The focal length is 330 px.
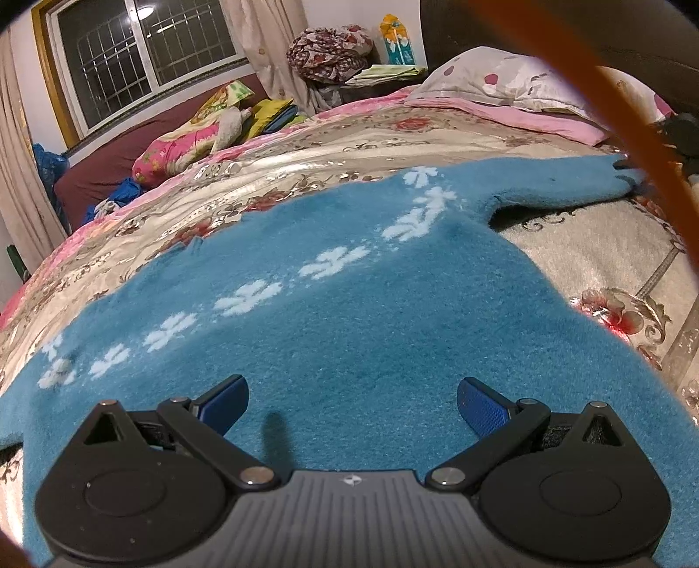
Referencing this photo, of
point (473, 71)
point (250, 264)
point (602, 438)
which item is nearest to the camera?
point (602, 438)

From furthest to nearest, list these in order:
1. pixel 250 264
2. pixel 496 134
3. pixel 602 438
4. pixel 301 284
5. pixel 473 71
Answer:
pixel 473 71 > pixel 496 134 > pixel 250 264 > pixel 301 284 > pixel 602 438

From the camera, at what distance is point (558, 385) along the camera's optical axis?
0.126 m

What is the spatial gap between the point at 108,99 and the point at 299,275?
2537mm

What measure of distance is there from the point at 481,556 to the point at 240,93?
1.944m

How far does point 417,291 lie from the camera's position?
0.195 metres

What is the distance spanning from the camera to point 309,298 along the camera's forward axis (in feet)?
0.706

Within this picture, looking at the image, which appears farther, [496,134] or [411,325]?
[496,134]

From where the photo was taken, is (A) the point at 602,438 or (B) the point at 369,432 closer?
(A) the point at 602,438

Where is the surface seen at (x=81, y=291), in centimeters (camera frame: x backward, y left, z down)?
(-39.3, 43.2, -2.1)

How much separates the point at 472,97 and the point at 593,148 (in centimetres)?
37.6

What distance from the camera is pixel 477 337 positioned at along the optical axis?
0.528 ft

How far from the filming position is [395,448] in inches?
5.03

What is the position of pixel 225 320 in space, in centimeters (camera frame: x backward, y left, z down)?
(-21.8, 8.7, 1.1)

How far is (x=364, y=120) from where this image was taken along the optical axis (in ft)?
2.516

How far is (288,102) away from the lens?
1.491 m

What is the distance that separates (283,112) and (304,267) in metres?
1.662

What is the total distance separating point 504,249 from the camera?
0.197 metres

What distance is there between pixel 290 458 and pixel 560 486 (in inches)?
4.51

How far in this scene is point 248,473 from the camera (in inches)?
2.38

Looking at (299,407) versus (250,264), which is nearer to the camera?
(299,407)

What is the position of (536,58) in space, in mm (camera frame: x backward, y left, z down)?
(-502, -441, -579)

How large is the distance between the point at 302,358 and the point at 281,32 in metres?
2.220
